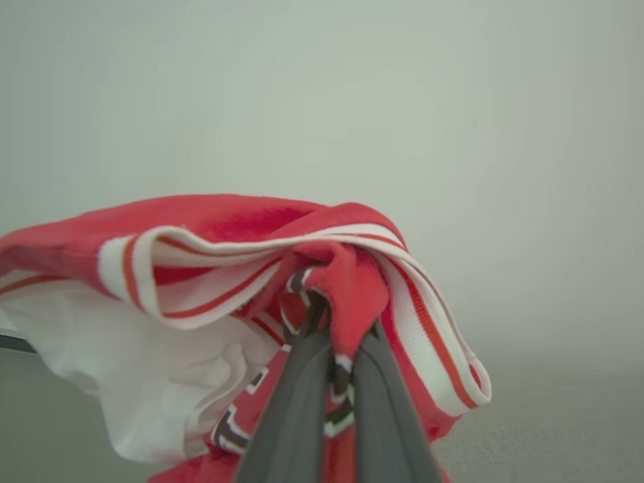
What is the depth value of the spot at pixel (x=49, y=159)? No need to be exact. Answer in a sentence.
The spot at pixel (x=49, y=159) sits 70 cm from the camera.
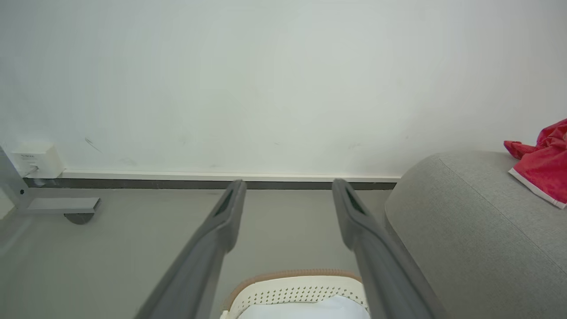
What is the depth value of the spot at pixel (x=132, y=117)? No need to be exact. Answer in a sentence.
The spot at pixel (x=132, y=117) sits 59 cm from the camera.
